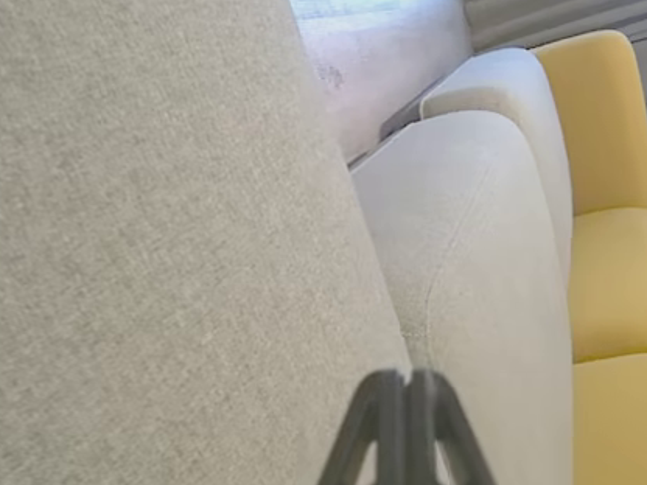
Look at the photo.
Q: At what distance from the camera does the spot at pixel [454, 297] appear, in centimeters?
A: 69.8 cm.
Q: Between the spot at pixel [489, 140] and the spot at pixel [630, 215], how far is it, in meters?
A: 1.538 m.
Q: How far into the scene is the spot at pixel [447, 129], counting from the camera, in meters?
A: 1.369 m.
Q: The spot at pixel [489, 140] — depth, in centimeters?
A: 128.6 cm.
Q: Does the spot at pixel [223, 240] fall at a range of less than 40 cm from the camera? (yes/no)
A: Yes.
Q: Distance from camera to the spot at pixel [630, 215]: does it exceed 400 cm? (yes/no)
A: No.
